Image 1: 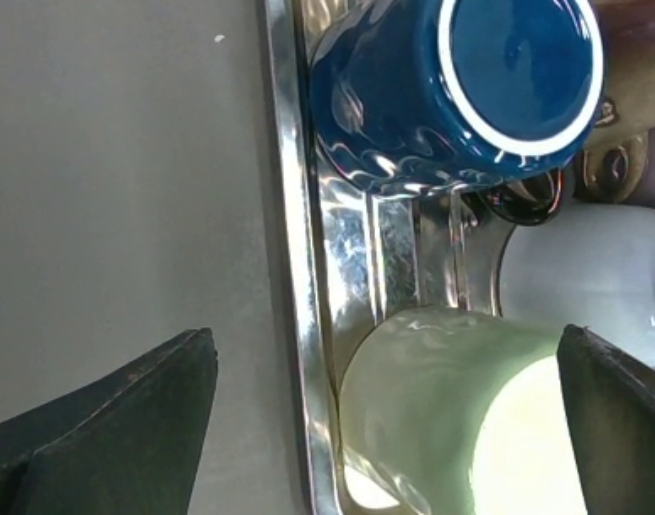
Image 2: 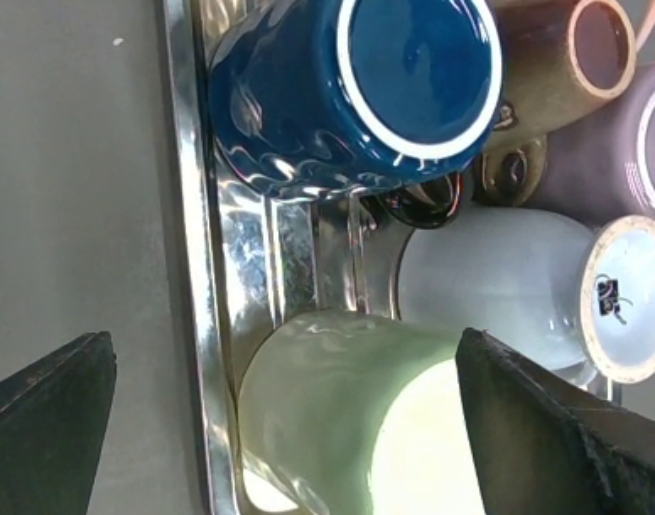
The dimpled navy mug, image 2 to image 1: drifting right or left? right
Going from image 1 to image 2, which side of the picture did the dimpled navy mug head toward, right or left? left
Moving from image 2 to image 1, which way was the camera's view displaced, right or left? left
